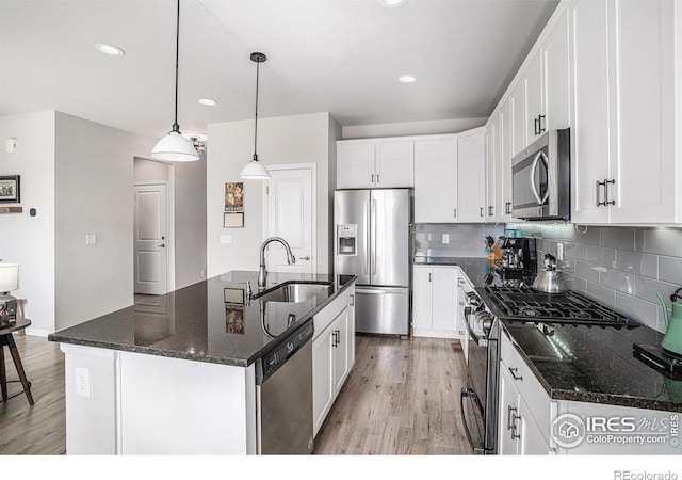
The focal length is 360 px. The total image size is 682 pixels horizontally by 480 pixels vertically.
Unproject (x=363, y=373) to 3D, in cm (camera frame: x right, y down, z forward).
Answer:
(20, 116, 310)

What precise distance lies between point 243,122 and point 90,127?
1.98 metres

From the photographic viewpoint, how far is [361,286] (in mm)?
4129

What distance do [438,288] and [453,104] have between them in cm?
206

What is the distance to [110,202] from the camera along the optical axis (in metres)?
4.84

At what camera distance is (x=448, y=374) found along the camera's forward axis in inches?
121

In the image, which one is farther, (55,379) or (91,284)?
(91,284)

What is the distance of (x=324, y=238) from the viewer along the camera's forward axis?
4.22m

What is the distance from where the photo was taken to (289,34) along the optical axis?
2480 mm

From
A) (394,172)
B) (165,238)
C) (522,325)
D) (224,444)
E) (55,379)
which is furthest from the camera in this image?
(165,238)

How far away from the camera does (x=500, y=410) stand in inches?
63.6

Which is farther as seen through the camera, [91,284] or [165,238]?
[165,238]

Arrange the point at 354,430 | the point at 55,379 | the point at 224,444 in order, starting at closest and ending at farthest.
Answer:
the point at 224,444 < the point at 354,430 < the point at 55,379

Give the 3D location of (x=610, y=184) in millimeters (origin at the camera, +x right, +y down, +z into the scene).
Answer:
(964, -201, 1283)

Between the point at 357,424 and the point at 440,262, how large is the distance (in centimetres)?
227

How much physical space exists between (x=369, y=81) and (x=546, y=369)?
2.91 meters

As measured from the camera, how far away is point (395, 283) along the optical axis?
4.04 m

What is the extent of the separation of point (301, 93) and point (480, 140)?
2.01m

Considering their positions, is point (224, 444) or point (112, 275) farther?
point (112, 275)

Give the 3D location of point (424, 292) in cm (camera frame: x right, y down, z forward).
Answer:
(95, 60, 408)

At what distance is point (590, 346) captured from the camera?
1.29m

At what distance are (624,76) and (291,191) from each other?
347 cm

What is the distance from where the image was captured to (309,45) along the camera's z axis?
263cm
